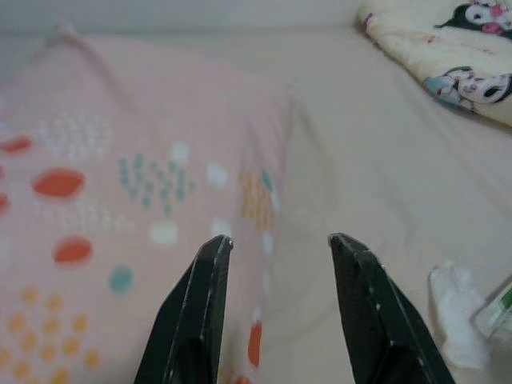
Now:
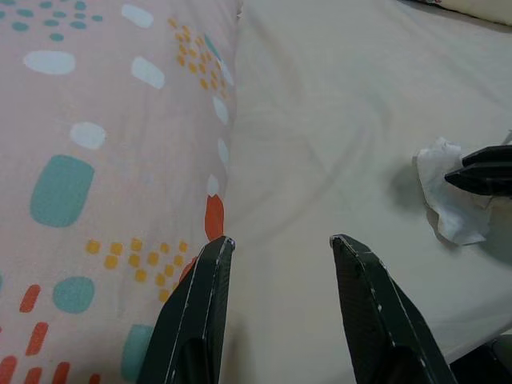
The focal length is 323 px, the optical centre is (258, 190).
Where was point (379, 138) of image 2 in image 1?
[400, 251]
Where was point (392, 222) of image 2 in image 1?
hidden
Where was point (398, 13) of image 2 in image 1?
[435, 117]
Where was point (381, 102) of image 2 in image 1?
[407, 213]
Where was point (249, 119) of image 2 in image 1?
[289, 221]
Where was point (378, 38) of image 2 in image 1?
[413, 144]
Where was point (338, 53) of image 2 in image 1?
[375, 158]
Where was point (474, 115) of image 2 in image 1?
[494, 236]
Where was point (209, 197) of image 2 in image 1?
[253, 325]
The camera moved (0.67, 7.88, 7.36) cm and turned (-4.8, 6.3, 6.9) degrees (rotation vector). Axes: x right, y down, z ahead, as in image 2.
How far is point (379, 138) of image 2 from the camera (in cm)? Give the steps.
In image 1: (400, 251)
Lens distortion: small
Corrected for the turn = (400, 251) rotated by (4.8, -6.3, -6.9) degrees = (363, 207)
Parallax in y = 207 - 138 = 69 px
Pixels from centre = 207 - 190 = 17 px
Depth = (focal length * move down - pixels from centre * move ahead) / parallax = (323 * 7.88 - 17 * 7.36) / 69 = (2545.24 - 125.12) / 69 = 2420.12 / 69 = 35.1 cm
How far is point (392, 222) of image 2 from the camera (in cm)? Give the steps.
In image 1: hidden, so can't triangulate
Estimated depth ~ 27.9 cm
